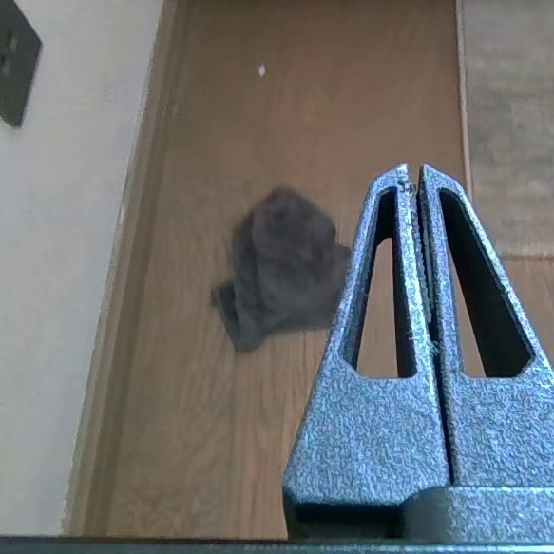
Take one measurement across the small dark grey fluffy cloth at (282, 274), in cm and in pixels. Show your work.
True size: about 18.8 cm
Endpoints: (259, 343), (308, 200)
Apparent size = sqrt((308 - 259)^2 + (343 - 200)^2) = 151 px
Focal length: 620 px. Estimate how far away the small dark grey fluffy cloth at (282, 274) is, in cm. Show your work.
Depth = focal length * true size / apparent size = 620 * 18.8 / 151 = 77.2 cm
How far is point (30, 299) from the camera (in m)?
0.508
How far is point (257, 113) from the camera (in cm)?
84.1
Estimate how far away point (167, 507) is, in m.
0.647
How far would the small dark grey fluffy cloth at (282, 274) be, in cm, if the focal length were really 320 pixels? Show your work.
Depth = focal length * true size / apparent size = 320 * 18.8 / 151 = 39.8 cm
